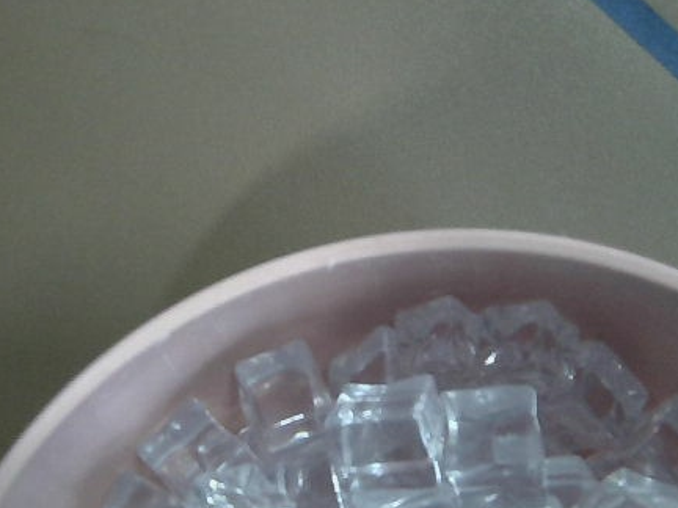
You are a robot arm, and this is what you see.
> Depth check: is the surface at (622, 38) in front of the surface at (410, 497) from the camera's point of view? Reply YES or NO.
NO.
> What's the depth of the surface at (626, 159) in this frame? I need it in centimeters.
22.4
> Checking: how far is the surface at (333, 193) from my camera right now? I need it in centimeters.
22.1
> Tell me how far it is between the surface at (622, 38) and the surface at (333, 193). I need it in centimeters.
9.7
> Range to the surface at (214, 248)? I need it in centimeters.
22.0
